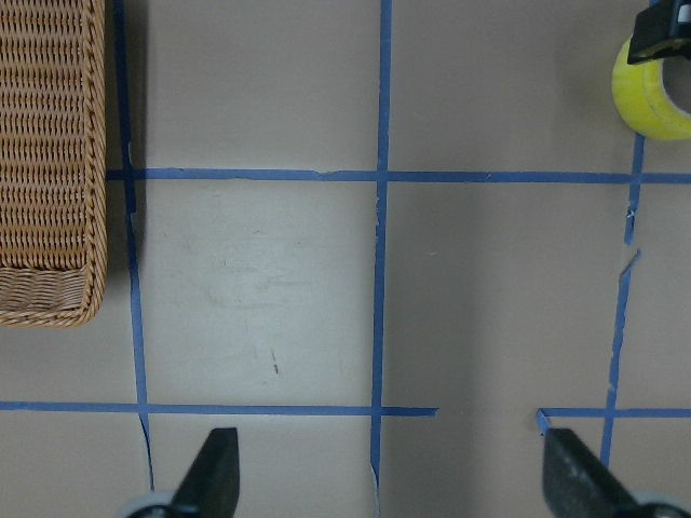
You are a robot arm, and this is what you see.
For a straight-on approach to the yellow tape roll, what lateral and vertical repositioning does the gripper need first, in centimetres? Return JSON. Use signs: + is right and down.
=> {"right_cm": 24.2, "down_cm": -15.9}
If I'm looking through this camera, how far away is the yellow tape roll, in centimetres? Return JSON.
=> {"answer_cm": 42.5}
